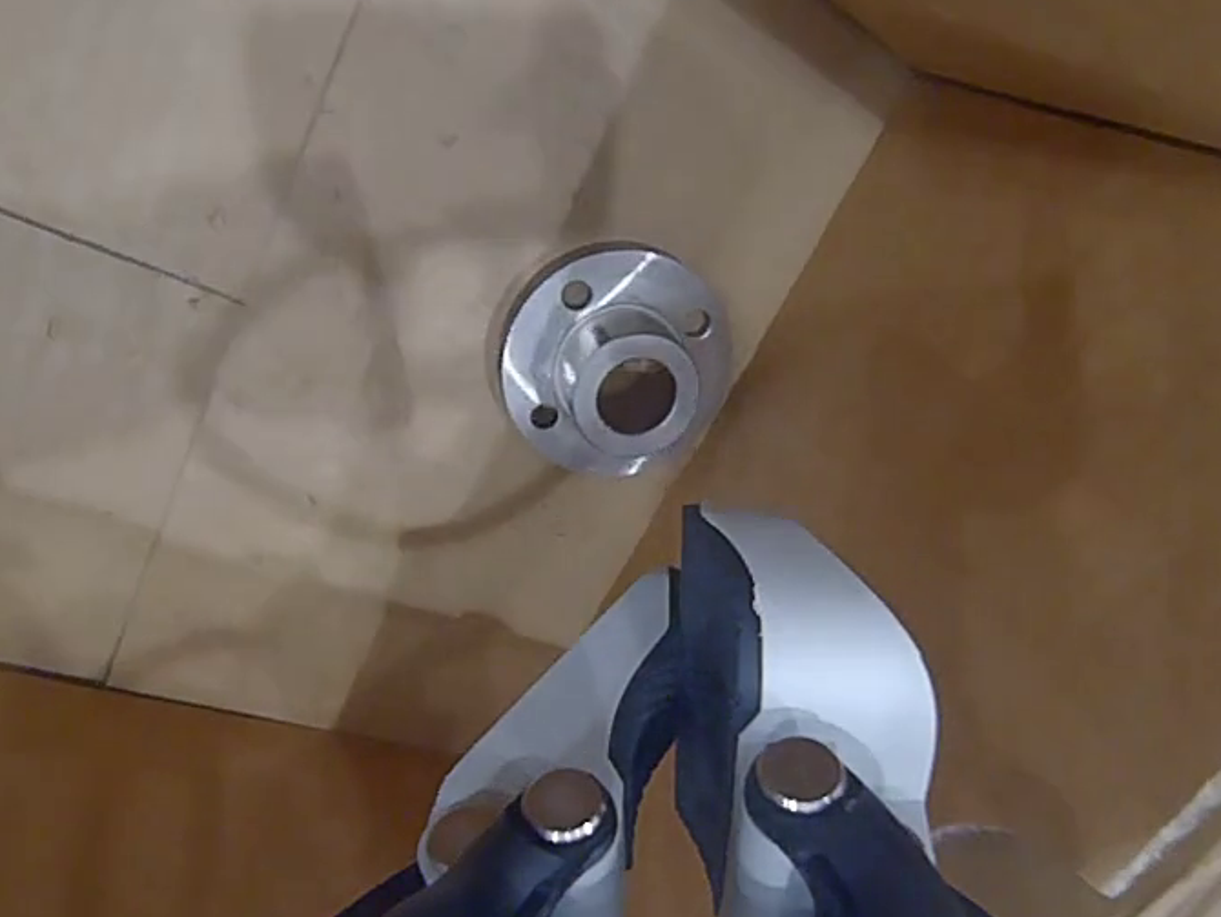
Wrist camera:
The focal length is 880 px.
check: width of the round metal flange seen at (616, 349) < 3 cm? no
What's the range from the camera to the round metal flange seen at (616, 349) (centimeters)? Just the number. 19.0
